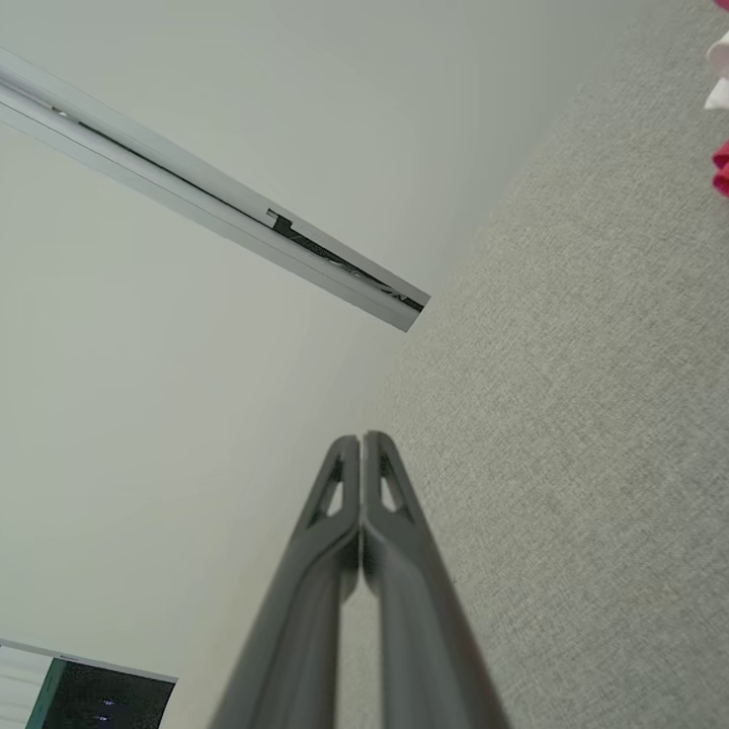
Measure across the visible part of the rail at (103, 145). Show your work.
Physical size ≈ 7.1 cm
Endpoints: (92, 167), (120, 114)
Apparent size = √((120 − 92)² + (167 − 114)²) = 60 px
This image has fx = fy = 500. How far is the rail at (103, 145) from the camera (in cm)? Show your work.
Distance = focal length × physical size / apparent size = 500 × 7.1 / 60 = 59.2 cm
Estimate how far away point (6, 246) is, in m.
0.633
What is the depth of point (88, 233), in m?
0.637
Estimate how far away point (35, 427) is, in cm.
76.0
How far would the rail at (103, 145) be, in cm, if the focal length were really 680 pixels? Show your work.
Distance = focal length × physical size / apparent size = 680 × 7.1 / 60 = 80.5 cm
